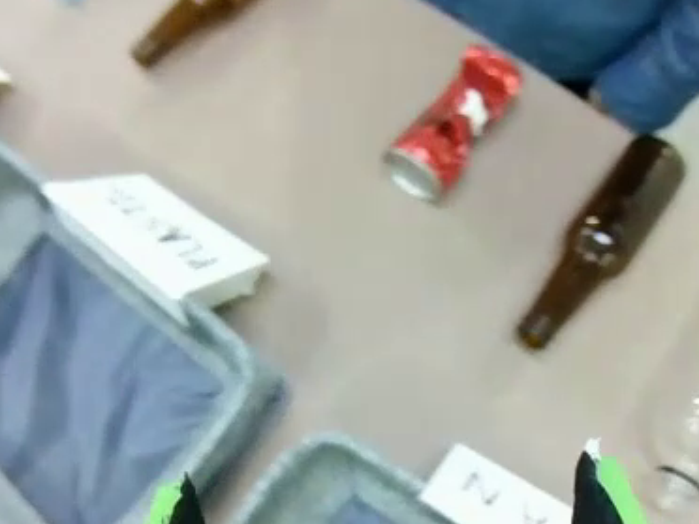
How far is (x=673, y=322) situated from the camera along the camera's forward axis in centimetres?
49.8

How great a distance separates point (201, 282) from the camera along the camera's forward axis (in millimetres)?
409

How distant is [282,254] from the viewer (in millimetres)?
519

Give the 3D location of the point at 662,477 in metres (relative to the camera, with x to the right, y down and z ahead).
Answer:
(0.231, 0.156, 0.449)

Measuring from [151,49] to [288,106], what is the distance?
0.459 feet

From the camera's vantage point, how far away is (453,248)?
1.713ft

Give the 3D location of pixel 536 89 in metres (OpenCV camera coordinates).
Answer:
(0.166, -0.157, 0.585)

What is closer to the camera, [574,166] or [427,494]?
[427,494]

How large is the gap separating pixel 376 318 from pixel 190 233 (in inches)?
5.85

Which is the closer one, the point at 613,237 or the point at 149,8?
the point at 613,237

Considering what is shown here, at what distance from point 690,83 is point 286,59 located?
38.3 cm

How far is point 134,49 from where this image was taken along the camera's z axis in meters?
0.584

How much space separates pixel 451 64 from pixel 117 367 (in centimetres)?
38.2

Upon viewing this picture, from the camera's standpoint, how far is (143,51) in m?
0.582

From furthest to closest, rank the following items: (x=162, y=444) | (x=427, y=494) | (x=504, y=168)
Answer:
(x=504, y=168)
(x=162, y=444)
(x=427, y=494)

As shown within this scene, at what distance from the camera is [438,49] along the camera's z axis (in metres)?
0.601

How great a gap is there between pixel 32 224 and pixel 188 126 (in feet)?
0.506

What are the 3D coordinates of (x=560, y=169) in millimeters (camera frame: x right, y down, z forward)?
(176, -79, 551)

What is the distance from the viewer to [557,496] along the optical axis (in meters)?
0.448

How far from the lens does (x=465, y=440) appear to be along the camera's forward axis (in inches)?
18.24

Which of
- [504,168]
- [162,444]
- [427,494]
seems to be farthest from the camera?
[504,168]

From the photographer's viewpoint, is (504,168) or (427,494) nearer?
(427,494)

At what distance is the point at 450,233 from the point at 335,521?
0.766 ft
